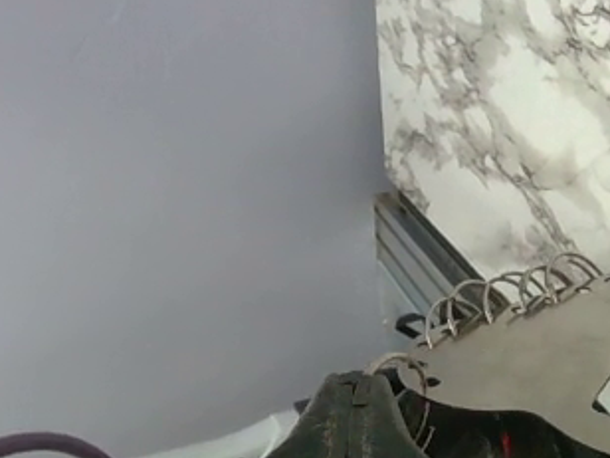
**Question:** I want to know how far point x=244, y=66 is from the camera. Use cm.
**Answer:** That's 70.9 cm.

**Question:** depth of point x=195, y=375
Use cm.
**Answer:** Point x=195, y=375 sits about 81.8 cm away.

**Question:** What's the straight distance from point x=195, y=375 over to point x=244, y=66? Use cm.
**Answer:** 32.1 cm or so.

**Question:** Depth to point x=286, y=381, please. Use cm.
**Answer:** Roughly 84.2 cm from the viewpoint.

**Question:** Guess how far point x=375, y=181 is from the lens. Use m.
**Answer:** Looks like 0.773 m.

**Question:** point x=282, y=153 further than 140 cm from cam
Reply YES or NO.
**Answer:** NO

